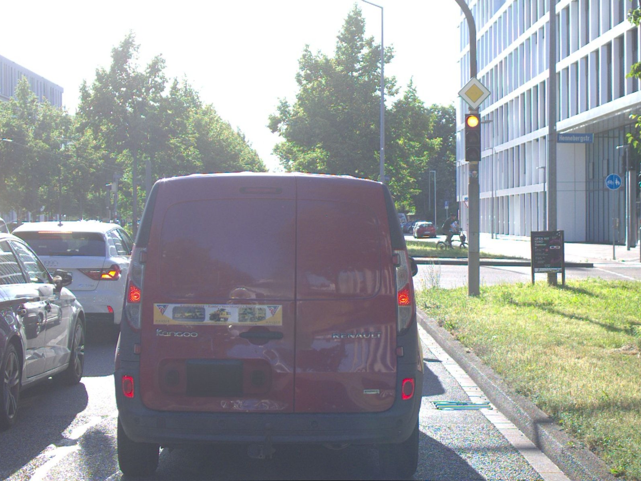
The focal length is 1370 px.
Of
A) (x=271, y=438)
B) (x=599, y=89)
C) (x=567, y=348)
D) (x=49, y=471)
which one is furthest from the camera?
(x=599, y=89)

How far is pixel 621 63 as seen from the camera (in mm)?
67349

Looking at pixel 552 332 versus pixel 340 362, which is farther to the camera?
pixel 552 332

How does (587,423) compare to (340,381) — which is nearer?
(340,381)

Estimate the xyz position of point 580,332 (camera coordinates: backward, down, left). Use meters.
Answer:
(-16.76, 1.11, -3.17)

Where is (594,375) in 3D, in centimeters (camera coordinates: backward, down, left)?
(-1191, 117, -238)

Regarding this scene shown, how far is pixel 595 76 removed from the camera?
72930 millimetres

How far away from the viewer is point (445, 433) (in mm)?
10011

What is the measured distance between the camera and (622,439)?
861 cm

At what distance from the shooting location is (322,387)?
7.48 m

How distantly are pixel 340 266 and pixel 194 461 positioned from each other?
1685 millimetres

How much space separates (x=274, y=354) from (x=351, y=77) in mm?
59396

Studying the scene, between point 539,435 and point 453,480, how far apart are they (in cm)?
162

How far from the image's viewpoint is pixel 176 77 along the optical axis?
68841mm

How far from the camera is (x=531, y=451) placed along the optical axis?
30.2ft

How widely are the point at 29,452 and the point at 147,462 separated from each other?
135cm

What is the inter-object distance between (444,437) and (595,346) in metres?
5.83

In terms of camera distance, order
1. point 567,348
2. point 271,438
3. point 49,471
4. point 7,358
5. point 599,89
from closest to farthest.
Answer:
point 271,438
point 49,471
point 7,358
point 567,348
point 599,89

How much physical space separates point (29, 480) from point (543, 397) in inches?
170

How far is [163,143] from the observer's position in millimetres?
70516

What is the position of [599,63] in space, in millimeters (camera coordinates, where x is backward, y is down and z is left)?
(-72808, -9345, -14832)

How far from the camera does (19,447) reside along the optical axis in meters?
9.02

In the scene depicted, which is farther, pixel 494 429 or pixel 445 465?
pixel 494 429
